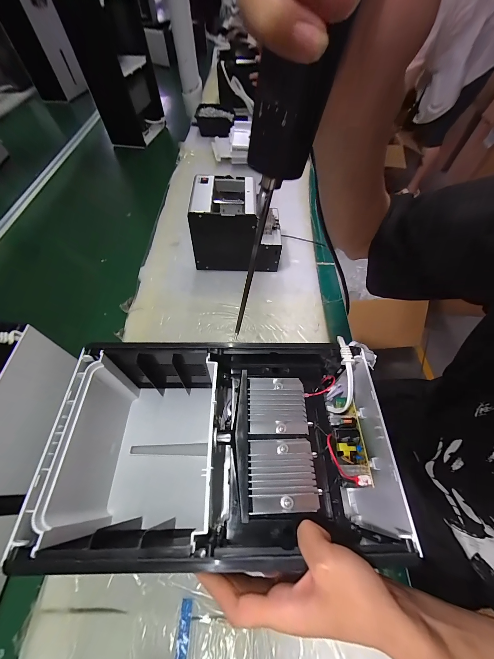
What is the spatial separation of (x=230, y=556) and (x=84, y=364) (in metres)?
0.26

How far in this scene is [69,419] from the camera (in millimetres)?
268

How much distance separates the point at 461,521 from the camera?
0.27 m

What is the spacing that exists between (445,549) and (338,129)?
476 mm

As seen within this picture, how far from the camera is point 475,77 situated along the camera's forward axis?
1422mm

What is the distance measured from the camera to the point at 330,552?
0.629 feet

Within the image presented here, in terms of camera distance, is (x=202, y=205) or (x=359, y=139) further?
(x=202, y=205)

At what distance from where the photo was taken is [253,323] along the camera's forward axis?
49.0cm

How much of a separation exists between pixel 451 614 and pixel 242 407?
0.794 ft

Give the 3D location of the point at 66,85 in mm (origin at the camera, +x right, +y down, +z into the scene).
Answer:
(-844, -1144, 1176)

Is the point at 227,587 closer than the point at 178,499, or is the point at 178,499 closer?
the point at 227,587

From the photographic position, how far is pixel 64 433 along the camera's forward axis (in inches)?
10.26

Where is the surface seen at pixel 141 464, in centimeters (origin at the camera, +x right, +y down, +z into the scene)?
(-14.9, 19.2, 35.6)

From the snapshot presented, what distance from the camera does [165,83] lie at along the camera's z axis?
1.57 meters

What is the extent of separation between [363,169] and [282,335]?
0.31m

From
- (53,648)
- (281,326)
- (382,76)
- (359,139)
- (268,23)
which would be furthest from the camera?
(281,326)

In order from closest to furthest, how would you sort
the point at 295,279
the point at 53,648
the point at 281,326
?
the point at 53,648, the point at 281,326, the point at 295,279

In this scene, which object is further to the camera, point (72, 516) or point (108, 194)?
point (108, 194)

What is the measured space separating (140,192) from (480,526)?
128.3 centimetres

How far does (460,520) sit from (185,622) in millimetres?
319

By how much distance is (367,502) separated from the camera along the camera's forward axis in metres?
0.30

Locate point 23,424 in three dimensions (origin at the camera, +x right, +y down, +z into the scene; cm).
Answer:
(-39.4, 16.7, 44.2)

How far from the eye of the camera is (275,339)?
47.3cm
